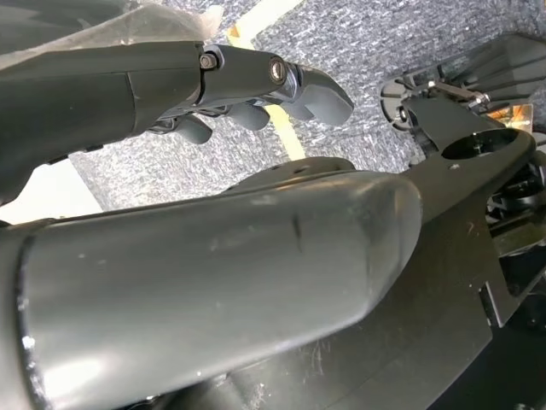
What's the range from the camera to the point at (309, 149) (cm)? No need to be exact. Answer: about 67 centimetres
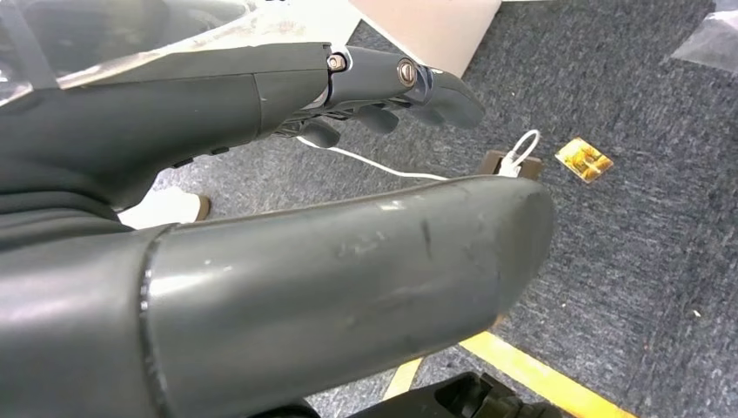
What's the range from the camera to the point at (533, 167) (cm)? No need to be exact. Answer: about 56 centimetres
